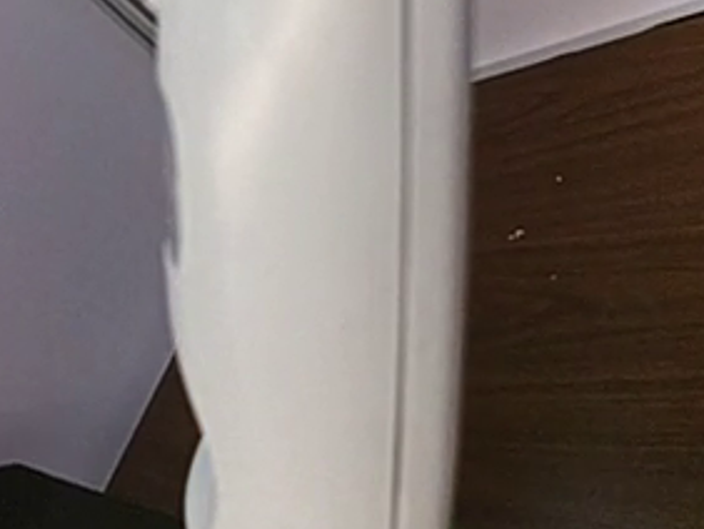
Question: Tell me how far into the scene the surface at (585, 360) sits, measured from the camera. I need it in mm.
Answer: ~473 mm

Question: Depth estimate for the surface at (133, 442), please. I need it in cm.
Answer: ~74.4 cm

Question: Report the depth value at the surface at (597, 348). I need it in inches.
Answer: ~18.6 in

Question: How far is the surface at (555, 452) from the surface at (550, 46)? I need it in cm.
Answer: ~36.4 cm

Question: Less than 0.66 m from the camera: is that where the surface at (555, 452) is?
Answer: yes

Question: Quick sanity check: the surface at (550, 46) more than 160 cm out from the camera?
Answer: no

